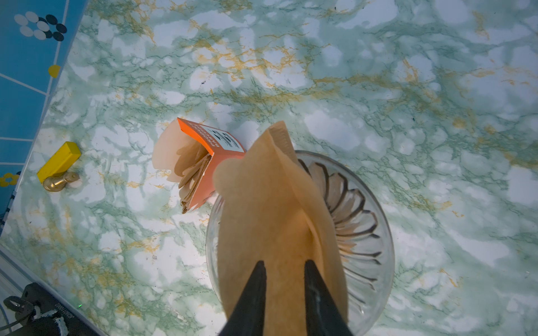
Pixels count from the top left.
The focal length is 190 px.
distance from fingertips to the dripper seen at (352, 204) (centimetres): 5
